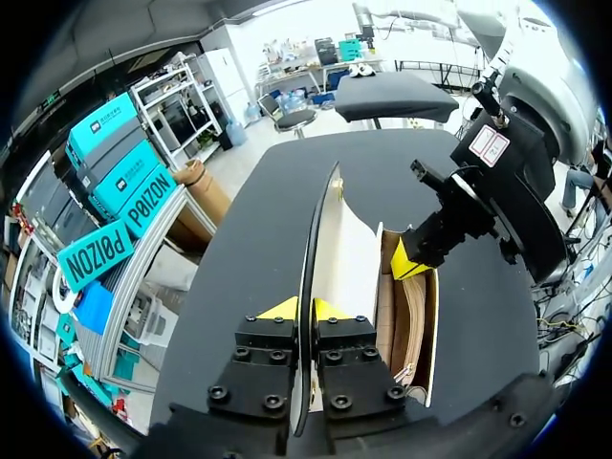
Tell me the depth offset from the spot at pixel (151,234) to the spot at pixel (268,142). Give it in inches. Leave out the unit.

93.7

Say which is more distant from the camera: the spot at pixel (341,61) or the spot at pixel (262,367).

spot at pixel (341,61)

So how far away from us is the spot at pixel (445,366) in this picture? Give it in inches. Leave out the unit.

6.9

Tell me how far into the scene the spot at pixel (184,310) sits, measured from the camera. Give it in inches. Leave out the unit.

14.1

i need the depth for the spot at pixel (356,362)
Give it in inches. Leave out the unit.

2.6

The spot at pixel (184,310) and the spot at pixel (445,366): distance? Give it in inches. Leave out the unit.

19.3

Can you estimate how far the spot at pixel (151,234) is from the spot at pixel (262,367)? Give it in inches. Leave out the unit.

34.7

